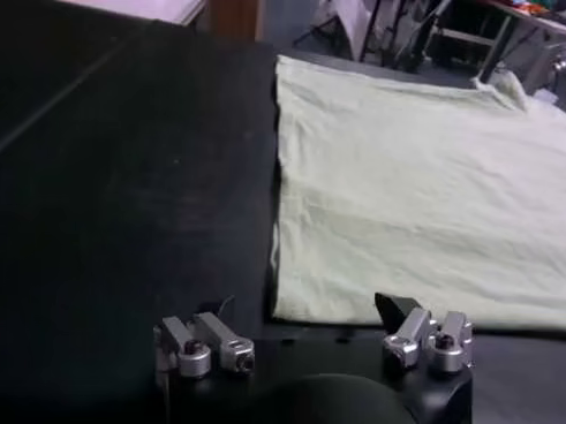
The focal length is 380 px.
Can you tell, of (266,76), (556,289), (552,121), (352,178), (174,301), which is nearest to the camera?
(174,301)

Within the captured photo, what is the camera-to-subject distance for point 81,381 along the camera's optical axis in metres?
0.19

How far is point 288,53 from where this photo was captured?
0.60 meters

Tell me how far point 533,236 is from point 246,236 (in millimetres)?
263

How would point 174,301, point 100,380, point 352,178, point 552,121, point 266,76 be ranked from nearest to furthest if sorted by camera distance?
1. point 100,380
2. point 174,301
3. point 352,178
4. point 266,76
5. point 552,121

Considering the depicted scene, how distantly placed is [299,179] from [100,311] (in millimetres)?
194

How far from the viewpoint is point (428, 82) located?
0.62 meters

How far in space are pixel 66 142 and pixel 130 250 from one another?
141 mm

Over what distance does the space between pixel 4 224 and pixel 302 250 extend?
0.20m

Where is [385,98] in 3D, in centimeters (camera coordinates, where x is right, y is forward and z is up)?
(14.5, 52.9, 15.9)

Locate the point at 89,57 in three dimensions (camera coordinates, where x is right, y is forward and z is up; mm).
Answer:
(-233, 460, 187)

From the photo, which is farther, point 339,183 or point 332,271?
point 339,183

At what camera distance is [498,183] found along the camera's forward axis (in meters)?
0.41

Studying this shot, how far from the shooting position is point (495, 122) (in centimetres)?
53.9

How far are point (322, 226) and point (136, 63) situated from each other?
334 mm

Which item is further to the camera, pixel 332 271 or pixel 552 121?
pixel 552 121

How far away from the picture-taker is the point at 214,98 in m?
0.44

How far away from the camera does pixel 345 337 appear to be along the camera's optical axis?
0.23 metres

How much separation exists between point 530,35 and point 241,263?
12.506 feet

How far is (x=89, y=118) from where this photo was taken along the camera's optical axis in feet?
1.18

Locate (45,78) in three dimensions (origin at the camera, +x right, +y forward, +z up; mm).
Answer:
(-249, 402, 140)

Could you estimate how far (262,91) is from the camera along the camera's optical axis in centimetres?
47.8
